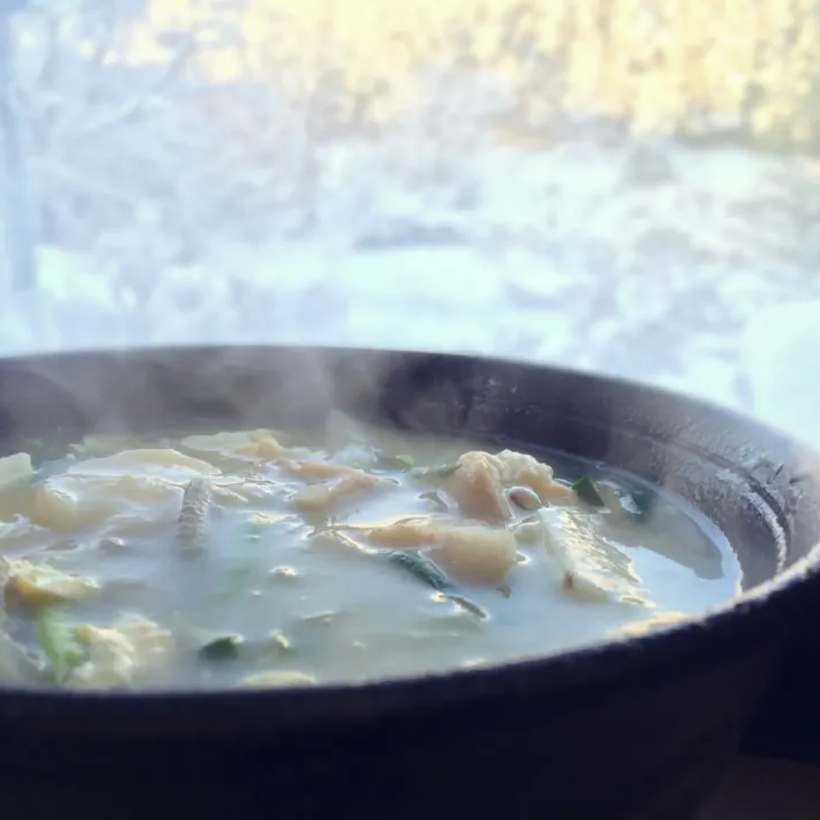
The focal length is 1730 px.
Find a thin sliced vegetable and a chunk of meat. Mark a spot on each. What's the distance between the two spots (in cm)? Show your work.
Thin sliced vegetable: pixel (194, 516), depth ≈ 40.6 cm
Chunk of meat: pixel (455, 547), depth ≈ 39.0 cm
Gap across the image ≈ 6.1 cm
Depth gap = 40.6 - 39.0 = 1.6 cm
Straight-line distance = √(gap across the image² + depth gap²) = √(6.1² + 1.6²) = 6.3 cm
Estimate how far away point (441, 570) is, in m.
0.386
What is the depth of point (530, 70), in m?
0.512
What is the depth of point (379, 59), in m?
0.529
